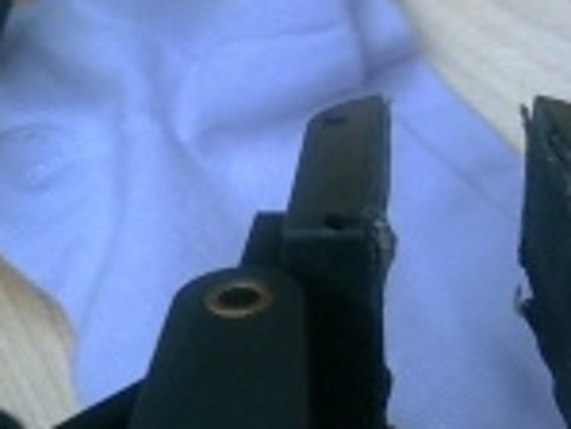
Which is more close to camera, the spot at [511, 47] or the spot at [247, 277]?
Answer:
spot at [247, 277]
For this image, determine the depth of the spot at [193, 97]. In millimetres, please. Roughly is fine.
Answer:
180
What's the depth of the sock at pixel [182, 135] in this frame, in millimetres? Roughly is fine.
Answer:
179
Find the distance between the spot at [59, 247] and the camera. In millimetres, please. Roughly is fine.
Answer:
178
